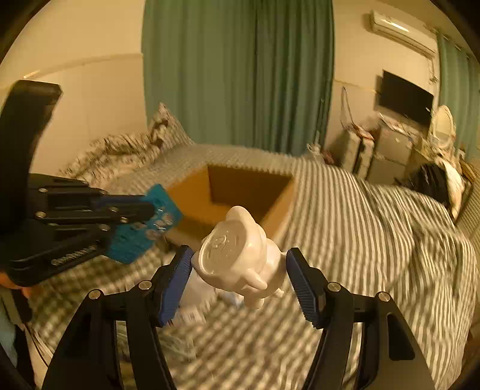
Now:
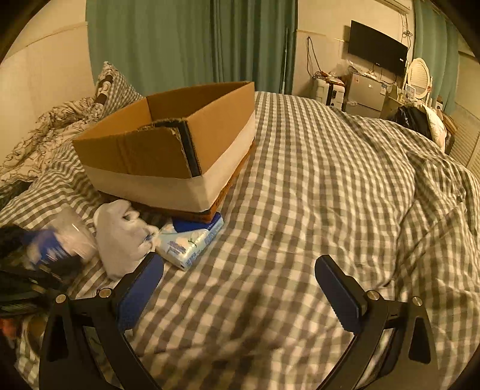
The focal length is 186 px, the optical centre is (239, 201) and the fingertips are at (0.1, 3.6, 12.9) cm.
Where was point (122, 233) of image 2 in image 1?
[196, 285]
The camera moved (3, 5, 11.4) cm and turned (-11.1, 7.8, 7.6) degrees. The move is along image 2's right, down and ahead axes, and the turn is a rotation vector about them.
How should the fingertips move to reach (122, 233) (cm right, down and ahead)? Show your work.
Match in image 1: (196, 285)
Lens distortion: too large to triangulate
Estimated depth ≈ 15.1 cm
Right of the camera ≈ -11.3 cm
Down from the camera ≈ 3.1 cm
From the fingertips = (right, down, depth) - fingertips = (-11.3, 3.1, 15.1) - (0.1, 3.6, 12.9) = (-11.4, -0.5, 2.2) cm
Would the fingertips close on that exact spot? no
